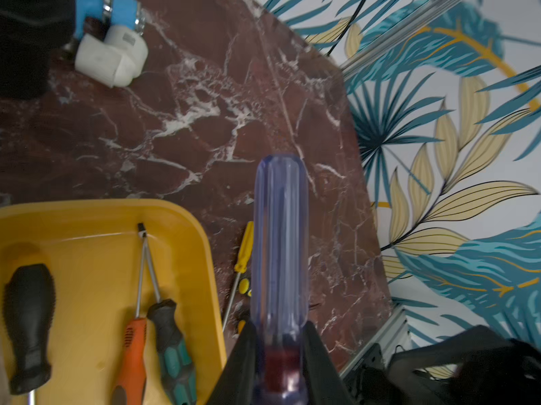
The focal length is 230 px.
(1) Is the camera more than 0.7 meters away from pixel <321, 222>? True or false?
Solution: false
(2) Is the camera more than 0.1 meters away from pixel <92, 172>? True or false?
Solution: true
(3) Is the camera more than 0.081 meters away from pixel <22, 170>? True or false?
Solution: true
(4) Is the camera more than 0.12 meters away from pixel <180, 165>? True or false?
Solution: true
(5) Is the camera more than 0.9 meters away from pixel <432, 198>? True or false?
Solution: false
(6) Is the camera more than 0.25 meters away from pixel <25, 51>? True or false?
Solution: false
